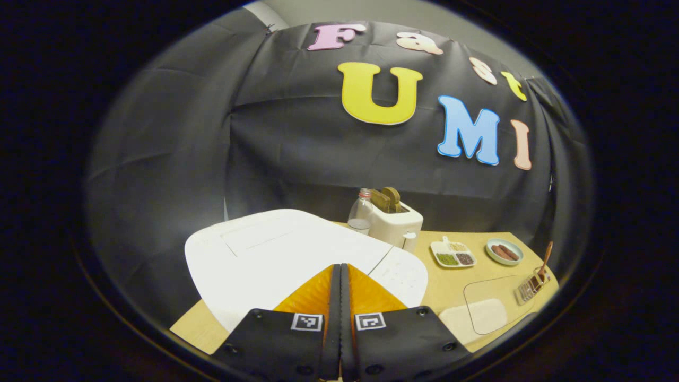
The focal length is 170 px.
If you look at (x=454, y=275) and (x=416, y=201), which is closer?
(x=454, y=275)

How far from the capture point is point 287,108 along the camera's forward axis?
1.963 feet

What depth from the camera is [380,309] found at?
74 mm

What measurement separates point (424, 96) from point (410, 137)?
223 mm

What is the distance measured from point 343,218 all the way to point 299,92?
25.38 inches

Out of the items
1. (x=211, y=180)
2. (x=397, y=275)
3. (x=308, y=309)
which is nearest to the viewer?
(x=308, y=309)

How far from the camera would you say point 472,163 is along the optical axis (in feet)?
1.856

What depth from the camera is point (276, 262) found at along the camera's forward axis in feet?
0.614

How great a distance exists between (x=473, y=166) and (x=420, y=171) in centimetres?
27.3

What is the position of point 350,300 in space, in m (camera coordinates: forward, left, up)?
(0.086, -0.007, -0.076)

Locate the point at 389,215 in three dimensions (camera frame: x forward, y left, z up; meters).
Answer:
(0.447, -0.136, -0.069)

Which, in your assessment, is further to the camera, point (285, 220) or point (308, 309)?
point (285, 220)

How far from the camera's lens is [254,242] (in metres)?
0.221

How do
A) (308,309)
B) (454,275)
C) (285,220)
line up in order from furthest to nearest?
(454,275) → (285,220) → (308,309)

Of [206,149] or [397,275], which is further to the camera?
[206,149]

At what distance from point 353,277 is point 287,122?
679 millimetres

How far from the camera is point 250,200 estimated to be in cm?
74.8

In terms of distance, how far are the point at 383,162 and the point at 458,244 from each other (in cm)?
48.1

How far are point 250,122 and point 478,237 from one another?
1.228 m

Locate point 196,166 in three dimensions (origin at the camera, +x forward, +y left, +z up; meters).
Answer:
(0.502, 0.588, 0.127)

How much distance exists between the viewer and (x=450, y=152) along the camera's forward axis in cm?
57.5

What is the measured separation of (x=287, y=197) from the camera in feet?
2.371

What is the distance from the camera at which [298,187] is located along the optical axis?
0.699 m
